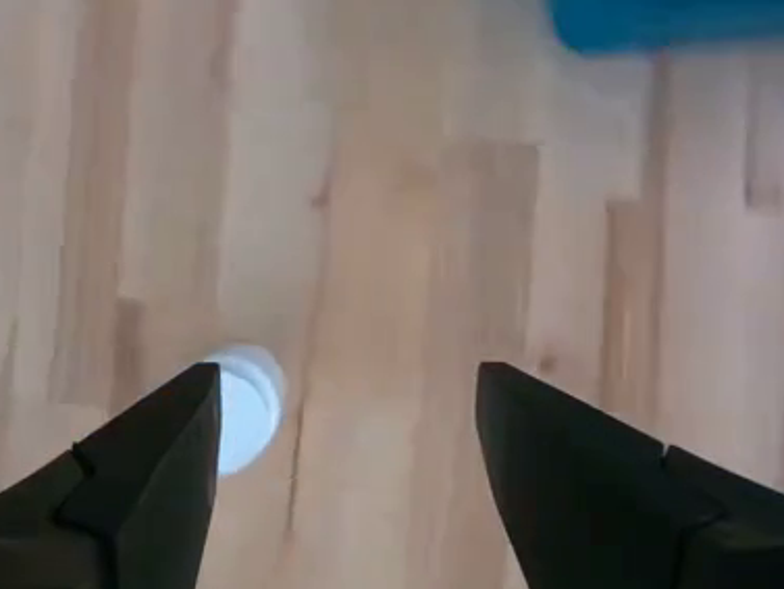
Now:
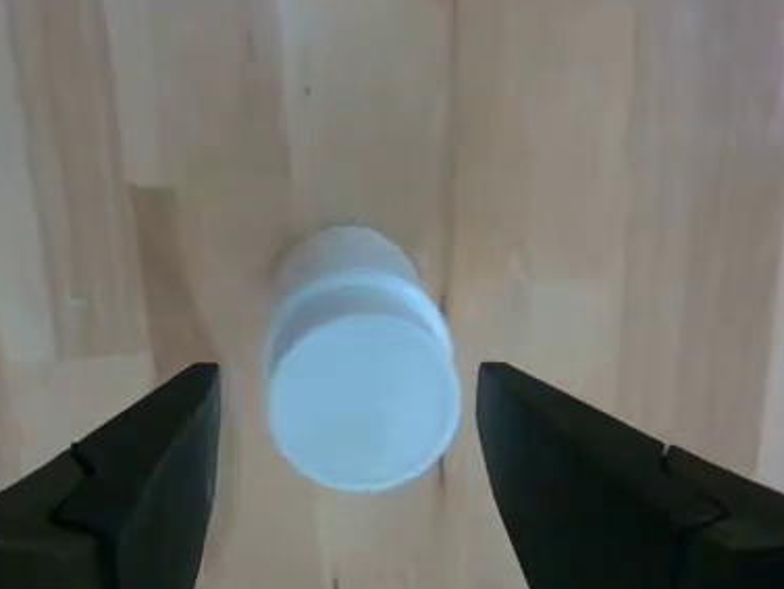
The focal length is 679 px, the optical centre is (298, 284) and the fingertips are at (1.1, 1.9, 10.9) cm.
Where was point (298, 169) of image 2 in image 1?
[221, 306]
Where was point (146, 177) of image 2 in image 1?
[129, 294]
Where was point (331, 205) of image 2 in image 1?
[239, 329]
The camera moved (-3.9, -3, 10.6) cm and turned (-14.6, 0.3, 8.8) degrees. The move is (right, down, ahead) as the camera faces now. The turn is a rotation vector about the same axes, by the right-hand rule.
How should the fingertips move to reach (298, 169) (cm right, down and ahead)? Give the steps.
In image 1: (221, 306)
Lens distortion: small
Without the rotation = (221, 306) rotated by (14.6, -0.3, -8.8) degrees = (206, 143)
Parallax in x = 206 − 298 = -92 px
Pixels from centre = 206 − 298 = -92 px
Depth = (focal length × move right − pixels from centre × move ahead) ÷ parallax = (679 × (-3.9) − (-92) × 10.6) ÷ (-92) = (-2648.1 − (-975.2)) ÷ (-92) = -1672.9 ÷ (-92) = 18.2 cm
Right of the camera = (x − centre x) × depth ÷ focal length = (298 − 298) × 18.2 ÷ 679 = 0.0 cm
Down from the camera = (y − centre y) × depth ÷ focal length = (169 − 284) × 18.2 ÷ 679 = -3.1 cm
From the fingertips = (right, down, depth) − fingertips = (0.0, -3.1, 18.2) − (1.1, 1.9, 10.9) = (-1.1, -5.0, 7.3) cm
Would closing now pinch that exact spot? no
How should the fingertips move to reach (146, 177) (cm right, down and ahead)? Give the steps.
In image 1: (129, 294)
Lens distortion: small
Without the rotation = (129, 294) rotated by (14.6, -0.3, -8.8) degrees = (111, 146)
Parallax in x = 111 − 146 = -35 px
Pixels from centre = 111 − 298 = -187 px
Depth = (focal length × move right − pixels from centre × move ahead) ÷ parallax = (679 × (-3.9) − (-187) × 10.6) ÷ (-35) = (-2648.1 − (-1982.2)) ÷ (-35) = -665.9 ÷ (-35) = 19.0 cm
Right of the camera = (x − centre x) × depth ÷ focal length = (146 − 298) × 19.0 ÷ 679 = -4.3 cm
Down from the camera = (y − centre y) × depth ÷ focal length = (177 − 284) × 19.0 ÷ 679 = -3.0 cm
From the fingertips = (right, down, depth) − fingertips = (-4.3, -3.0, 19.0) − (1.1, 1.9, 10.9) = (-5.4, -4.9, 8.1) cm
Would closing now pinch that exact spot? no
